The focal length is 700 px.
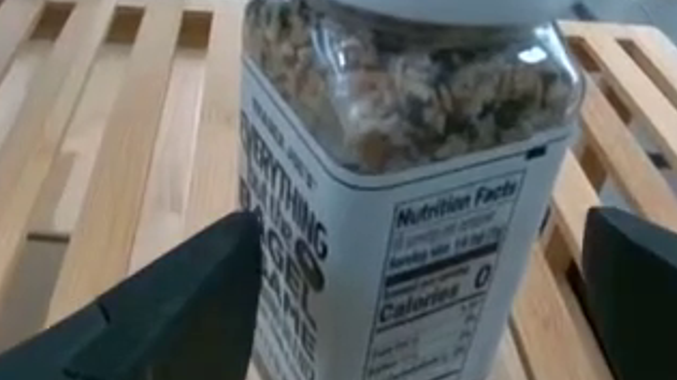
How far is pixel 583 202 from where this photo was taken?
200 millimetres

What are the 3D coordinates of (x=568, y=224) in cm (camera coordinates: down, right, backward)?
(0.9, 6.3, -19.2)

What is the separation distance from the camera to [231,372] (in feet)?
0.306

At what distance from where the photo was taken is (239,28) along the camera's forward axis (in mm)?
265

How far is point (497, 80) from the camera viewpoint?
9.9cm

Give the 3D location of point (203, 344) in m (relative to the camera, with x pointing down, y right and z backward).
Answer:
(0.017, -0.015, -0.082)

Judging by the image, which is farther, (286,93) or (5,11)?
(5,11)

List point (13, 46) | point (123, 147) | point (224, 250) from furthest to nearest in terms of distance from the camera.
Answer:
point (13, 46) > point (123, 147) > point (224, 250)

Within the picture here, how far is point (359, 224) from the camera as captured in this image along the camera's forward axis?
0.342 ft

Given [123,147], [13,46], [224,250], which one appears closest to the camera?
[224,250]

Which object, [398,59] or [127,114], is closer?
[398,59]

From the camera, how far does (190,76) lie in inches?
9.86

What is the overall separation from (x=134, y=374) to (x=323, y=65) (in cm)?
5.1

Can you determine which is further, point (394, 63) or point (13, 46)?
point (13, 46)

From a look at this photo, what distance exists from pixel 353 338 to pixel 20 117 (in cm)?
13.7

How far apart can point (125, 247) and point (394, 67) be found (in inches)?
3.86

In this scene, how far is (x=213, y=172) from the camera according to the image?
19.7cm

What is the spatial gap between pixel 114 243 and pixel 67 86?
75mm

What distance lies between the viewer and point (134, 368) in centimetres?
6.4

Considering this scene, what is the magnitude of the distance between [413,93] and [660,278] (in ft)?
0.128

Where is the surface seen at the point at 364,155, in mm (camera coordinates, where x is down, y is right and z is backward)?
(-5, 4, -98)

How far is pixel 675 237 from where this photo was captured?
0.305 ft
